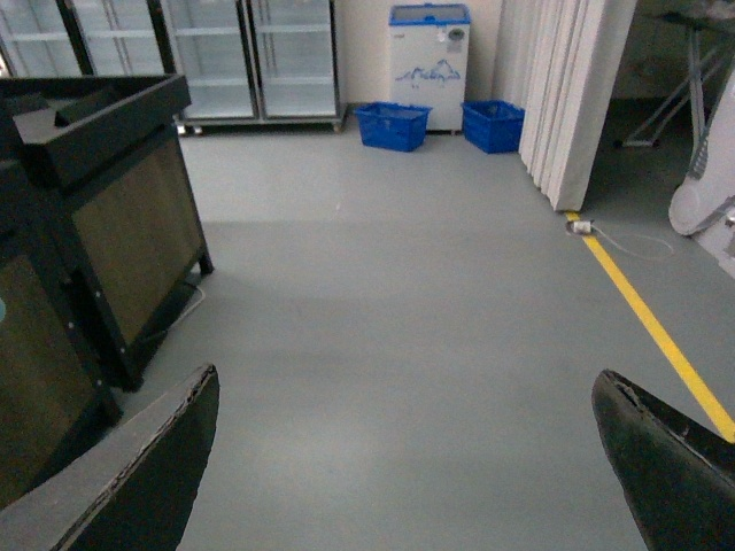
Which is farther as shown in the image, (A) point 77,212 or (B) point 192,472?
(A) point 77,212

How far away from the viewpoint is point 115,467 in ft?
0.223

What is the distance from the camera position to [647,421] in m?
0.082

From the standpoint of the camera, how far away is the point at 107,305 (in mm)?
1085

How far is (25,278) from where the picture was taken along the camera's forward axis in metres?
0.886

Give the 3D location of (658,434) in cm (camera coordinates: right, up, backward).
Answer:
(5.1, -2.7, -8.0)

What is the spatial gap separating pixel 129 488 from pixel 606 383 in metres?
0.091

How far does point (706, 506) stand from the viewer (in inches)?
2.79

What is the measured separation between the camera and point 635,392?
0.088 metres

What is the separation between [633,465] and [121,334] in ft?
4.112

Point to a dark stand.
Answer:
(103, 218)

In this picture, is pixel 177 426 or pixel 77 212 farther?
pixel 77 212

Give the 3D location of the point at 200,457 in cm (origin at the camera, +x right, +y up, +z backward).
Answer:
(-3.3, -3.5, -9.0)

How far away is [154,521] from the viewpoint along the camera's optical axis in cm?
7.6

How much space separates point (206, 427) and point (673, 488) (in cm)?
8.6

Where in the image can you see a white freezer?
(428, 52)

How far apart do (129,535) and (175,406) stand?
0.021 meters

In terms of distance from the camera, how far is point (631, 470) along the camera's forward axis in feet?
0.285
